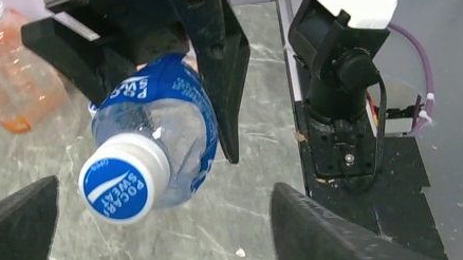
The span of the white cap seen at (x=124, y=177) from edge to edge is 3.5 cm.
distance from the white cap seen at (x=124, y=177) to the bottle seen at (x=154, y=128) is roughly 3.9 cm
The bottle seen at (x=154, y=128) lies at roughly 18.1 cm from the camera.
